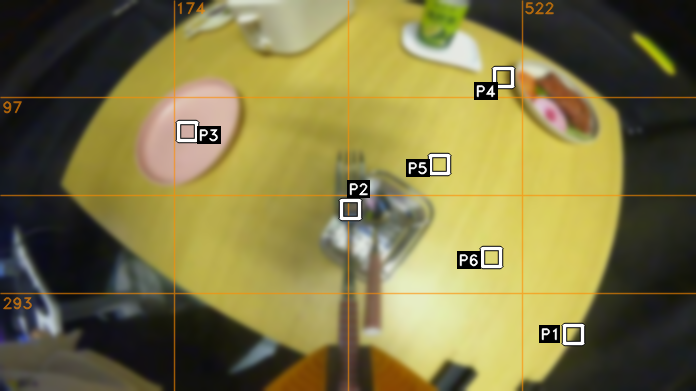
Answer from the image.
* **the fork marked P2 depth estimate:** 7.1 inches
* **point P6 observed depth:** 12.4 inches
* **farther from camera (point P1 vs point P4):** point P4
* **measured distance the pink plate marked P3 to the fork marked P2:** 14.3 inches
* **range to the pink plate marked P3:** 15.1 inches
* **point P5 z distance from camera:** 13.8 inches
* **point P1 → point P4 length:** 20.9 inches
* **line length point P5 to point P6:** 6.3 inches
